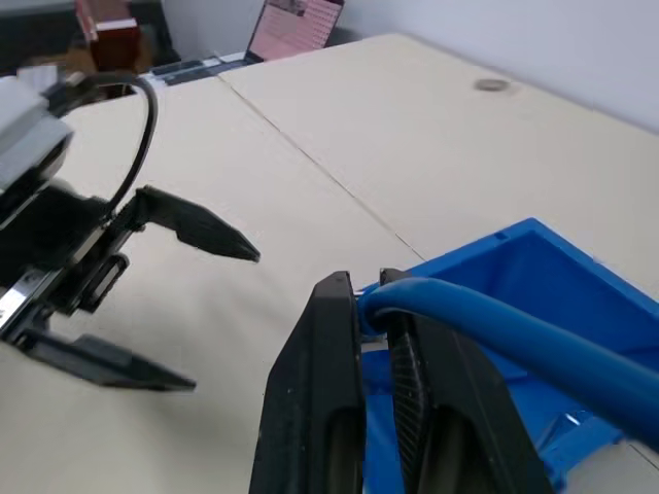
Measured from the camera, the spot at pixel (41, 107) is 14.4 centimeters away.
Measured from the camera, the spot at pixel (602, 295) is 21.9 centimeters away.
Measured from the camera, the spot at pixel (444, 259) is 23.6 centimeters away.
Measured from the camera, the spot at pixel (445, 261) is 23.5 centimeters away.
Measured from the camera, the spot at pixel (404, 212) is 40.6 centimeters away.
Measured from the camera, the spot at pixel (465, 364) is 6.5 centimeters away.
